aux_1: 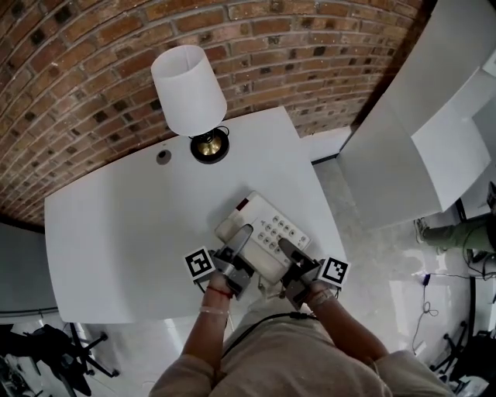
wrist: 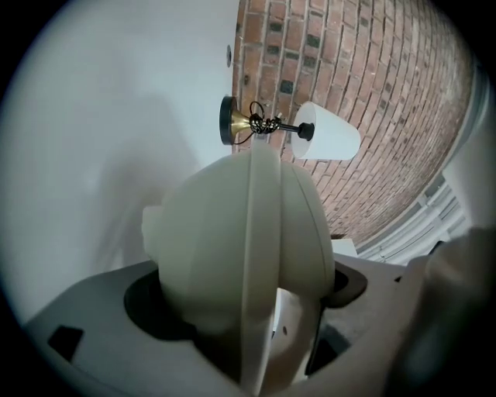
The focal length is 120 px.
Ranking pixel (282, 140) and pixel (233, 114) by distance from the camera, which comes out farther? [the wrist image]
Pixel (282, 140).
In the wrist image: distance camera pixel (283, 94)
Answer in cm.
29.1 cm.
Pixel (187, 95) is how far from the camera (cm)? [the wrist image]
10.4 cm.
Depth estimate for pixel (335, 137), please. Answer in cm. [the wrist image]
22.5 cm.
